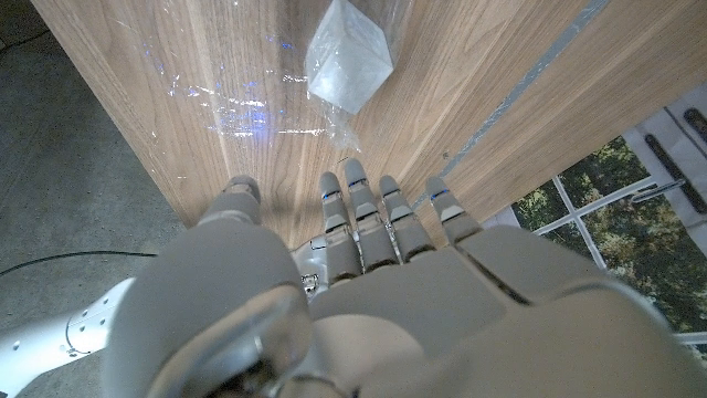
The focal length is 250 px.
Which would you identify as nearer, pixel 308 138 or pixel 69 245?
pixel 308 138

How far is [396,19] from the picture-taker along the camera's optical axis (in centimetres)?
22.2

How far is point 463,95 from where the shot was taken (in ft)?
1.000

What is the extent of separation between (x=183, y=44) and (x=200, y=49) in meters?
0.013

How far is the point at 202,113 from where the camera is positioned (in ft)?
0.923

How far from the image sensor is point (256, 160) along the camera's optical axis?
0.360 m

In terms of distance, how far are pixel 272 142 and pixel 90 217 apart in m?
0.870

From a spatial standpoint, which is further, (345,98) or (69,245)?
(69,245)

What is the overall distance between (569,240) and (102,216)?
1.276 m

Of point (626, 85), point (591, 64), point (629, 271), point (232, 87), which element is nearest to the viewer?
point (232, 87)

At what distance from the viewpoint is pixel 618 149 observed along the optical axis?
1.362 ft

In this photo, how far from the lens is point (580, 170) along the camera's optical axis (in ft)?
1.530

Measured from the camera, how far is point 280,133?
321 mm

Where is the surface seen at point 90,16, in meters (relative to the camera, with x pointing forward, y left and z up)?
(0.195, 0.204, 0.137)

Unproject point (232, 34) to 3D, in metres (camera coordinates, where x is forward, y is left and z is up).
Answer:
(0.217, 0.102, 0.138)

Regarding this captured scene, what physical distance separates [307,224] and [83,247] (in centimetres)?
75.2

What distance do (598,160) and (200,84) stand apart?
2.062 feet

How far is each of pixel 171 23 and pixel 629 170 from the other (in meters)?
0.640

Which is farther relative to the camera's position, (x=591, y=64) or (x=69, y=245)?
(x=69, y=245)

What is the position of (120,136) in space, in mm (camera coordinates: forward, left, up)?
(920, 847, 234)

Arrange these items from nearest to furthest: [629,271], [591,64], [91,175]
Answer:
[591,64]
[629,271]
[91,175]

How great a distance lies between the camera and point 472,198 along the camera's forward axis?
54.6cm

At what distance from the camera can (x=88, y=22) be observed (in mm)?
198
